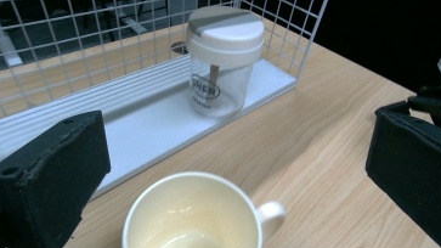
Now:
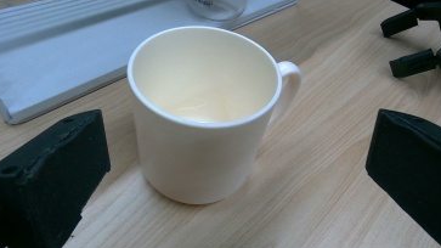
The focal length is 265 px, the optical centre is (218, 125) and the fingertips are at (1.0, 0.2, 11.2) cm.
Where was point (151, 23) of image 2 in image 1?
[155, 122]
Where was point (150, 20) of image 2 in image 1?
[153, 119]
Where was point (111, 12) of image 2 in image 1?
[120, 110]
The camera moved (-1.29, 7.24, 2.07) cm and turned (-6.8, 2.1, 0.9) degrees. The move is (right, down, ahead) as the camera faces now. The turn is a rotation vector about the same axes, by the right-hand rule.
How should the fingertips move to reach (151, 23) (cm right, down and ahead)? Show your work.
Same point in image 1: (155, 122)
Lens distortion: small
Without the rotation = (155, 122) rotated by (6.8, -2.1, -0.9) degrees = (144, 91)
Disparity in y = 91 - 23 = 68 px
Pixels from centre = 91 - 125 = -34 px
Depth = (focal length * move down - pixels from centre * move ahead) / disparity = (265 * 7.24 - (-34) * 2.07) / 68 = (1918.6 - (-70.38)) / 68 = 1988.98 / 68 = 29.2 cm
Right of the camera = (x - centre x) * depth / focal length = (151 - 218) * 29.2 / 265 = -7.4 cm
Down from the camera = (y - centre y) * depth / focal length = (23 - 125) * 29.2 / 265 = -11.2 cm
Offset = (right, down, depth) - fingertips = (-7.4, -11.2, 29.2) - (1.0, 0.2, 11.2) = (-8.4, -11.4, 18.0) cm
Would closing now pinch that exact spot? no
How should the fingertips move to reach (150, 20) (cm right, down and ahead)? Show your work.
Same point in image 1: (153, 119)
Lens distortion: small
Without the rotation = (153, 119) rotated by (6.8, -2.1, -0.9) degrees = (142, 88)
Disparity in y = 88 - 20 = 68 px
Pixels from centre = 88 - 125 = -37 px
Depth = (focal length * move down - pixels from centre * move ahead) / disparity = (265 * 7.24 - (-37) * 2.07) / 68 = (1918.6 - (-76.59)) / 68 = 1995.19 / 68 = 29.3 cm
Right of the camera: about -7.7 cm
Down from the camera: about -11.8 cm
Offset = (right, down, depth) - fingertips = (-7.7, -11.8, 29.3) - (1.0, 0.2, 11.2) = (-8.7, -12.0, 18.1) cm
Would closing now pinch that exact spot? no
